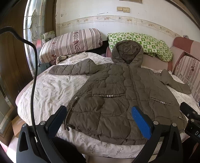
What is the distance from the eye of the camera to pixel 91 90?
331 millimetres

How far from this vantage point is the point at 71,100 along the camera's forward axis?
0.903ft

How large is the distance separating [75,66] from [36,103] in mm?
385

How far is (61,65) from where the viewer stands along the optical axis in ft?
2.015

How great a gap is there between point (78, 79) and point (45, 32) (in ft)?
3.288

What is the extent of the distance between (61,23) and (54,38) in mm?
446

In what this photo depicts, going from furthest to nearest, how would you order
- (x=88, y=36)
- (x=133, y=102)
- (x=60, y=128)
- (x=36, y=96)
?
(x=88, y=36), (x=36, y=96), (x=133, y=102), (x=60, y=128)

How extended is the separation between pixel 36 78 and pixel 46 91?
0.252m

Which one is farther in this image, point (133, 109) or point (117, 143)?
point (117, 143)

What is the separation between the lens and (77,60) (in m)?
0.711

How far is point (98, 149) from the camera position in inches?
6.37

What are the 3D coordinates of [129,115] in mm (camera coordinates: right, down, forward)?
(99, 104, 225)

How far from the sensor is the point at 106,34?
87.7cm

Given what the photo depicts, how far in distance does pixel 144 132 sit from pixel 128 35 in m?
0.805

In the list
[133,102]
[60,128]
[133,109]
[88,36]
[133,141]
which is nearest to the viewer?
[133,109]

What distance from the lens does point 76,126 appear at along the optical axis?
7.75 inches

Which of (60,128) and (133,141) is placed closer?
(133,141)

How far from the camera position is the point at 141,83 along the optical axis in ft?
1.286

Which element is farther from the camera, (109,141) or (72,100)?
(72,100)

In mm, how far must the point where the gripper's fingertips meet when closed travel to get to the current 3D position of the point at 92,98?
166

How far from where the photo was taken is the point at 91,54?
0.770 metres

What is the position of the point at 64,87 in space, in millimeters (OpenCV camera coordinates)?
(-186, 19, 381)

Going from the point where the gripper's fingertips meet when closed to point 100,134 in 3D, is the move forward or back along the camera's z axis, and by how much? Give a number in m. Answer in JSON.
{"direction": "forward", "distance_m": 0.051}

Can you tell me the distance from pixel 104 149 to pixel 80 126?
101 mm

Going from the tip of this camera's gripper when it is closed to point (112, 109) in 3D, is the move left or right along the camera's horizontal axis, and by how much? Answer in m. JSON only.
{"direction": "right", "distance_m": 0.044}

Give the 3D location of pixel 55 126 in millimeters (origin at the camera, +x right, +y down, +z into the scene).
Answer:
(-50, 49, 67)

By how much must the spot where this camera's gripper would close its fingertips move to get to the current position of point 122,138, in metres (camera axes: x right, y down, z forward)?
(0.061, 0.113, 0.036)
